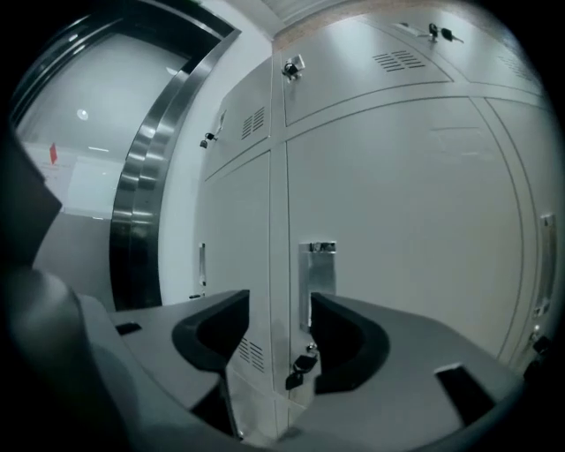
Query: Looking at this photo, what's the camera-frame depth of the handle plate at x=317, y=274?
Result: 0.132 m
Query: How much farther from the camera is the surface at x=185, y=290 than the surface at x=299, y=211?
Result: 0.162 m
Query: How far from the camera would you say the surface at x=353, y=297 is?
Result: 0.108 m
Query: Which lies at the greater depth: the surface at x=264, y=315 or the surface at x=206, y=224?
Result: the surface at x=206, y=224
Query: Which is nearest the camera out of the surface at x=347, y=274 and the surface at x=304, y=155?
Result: the surface at x=347, y=274
